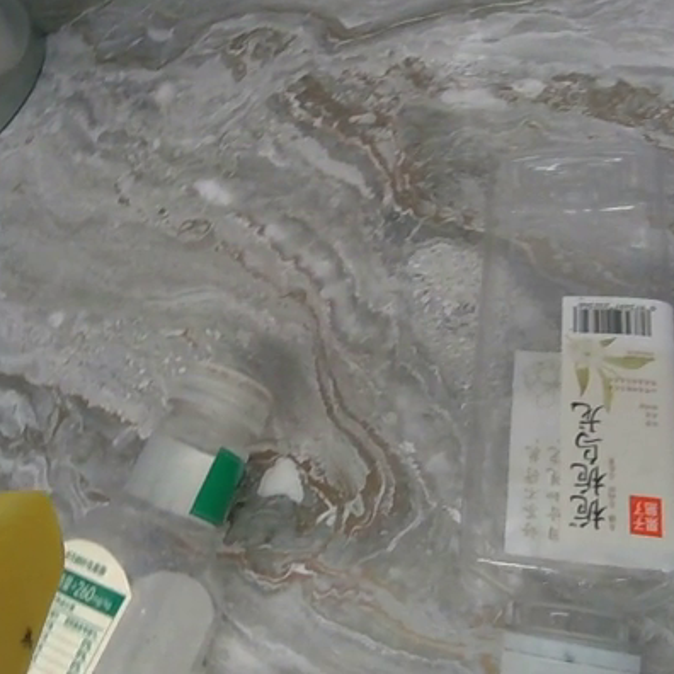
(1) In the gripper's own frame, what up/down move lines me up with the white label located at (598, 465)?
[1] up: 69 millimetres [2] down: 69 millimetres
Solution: [2] down: 69 millimetres
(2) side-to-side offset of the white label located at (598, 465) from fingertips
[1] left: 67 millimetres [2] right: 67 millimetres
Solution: [2] right: 67 millimetres
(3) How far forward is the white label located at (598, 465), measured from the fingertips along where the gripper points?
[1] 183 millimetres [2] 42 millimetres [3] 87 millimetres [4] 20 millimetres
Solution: [3] 87 millimetres
